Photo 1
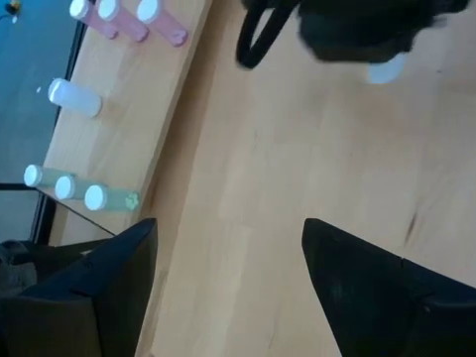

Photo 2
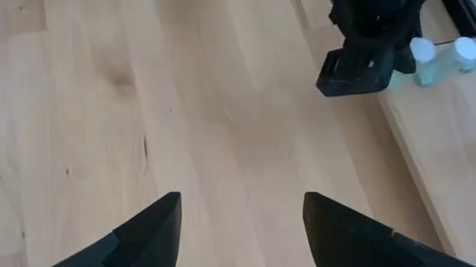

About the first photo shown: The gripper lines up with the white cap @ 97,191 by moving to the left.
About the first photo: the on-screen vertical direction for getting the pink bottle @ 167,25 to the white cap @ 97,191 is down
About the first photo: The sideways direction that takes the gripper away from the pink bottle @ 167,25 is right.
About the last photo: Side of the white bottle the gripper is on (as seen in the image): left
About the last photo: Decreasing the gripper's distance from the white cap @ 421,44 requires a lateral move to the right.
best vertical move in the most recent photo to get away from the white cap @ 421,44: down
